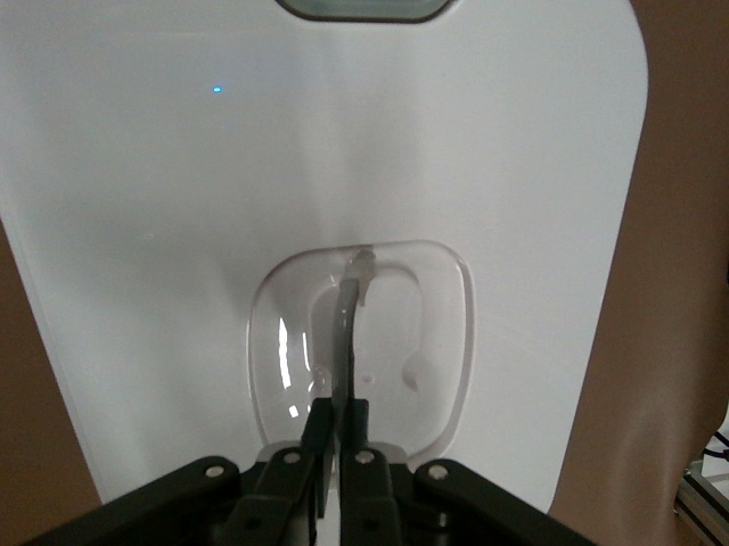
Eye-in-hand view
Is the spot at pixel (294, 445) located more distant from the camera compared to the spot at pixel (19, 39)? Return a boolean.
False

Less than 0.2 m between the lens and the spot at pixel (111, 347)? Return a boolean.
False

please estimate depth for the spot at pixel (439, 523)
Use m.
0.108 m

Where along the depth axis is the spot at pixel (153, 526), counting from the camera, in m?
0.094 m

Find the distance between the spot at pixel (162, 19) and the spot at pixel (153, 526). Use m.
0.233 m

Camera distance of the spot at pixel (162, 19), in m?
0.223 m

How far is the spot at pixel (439, 523) located from the spot at pixel (294, 445), in m?
0.044 m

Let me know the depth of the spot at pixel (207, 63). Use m.
0.240 m

